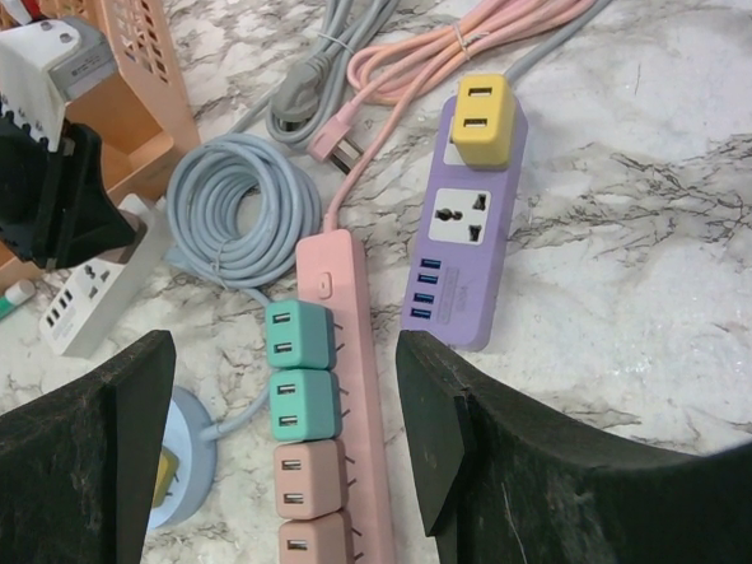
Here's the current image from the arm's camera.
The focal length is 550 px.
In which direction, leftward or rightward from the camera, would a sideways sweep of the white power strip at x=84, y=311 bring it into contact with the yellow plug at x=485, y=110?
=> rightward
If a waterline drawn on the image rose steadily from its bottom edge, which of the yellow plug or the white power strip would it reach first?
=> the white power strip
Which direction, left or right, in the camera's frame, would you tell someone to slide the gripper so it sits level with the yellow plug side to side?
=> right
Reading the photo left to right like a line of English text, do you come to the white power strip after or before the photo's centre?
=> before
